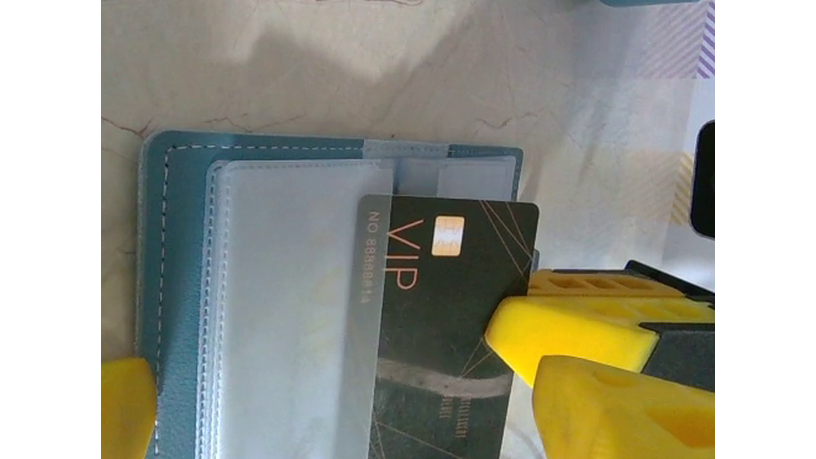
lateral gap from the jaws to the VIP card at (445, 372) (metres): 0.03 to the right
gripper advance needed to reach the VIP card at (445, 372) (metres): 0.04
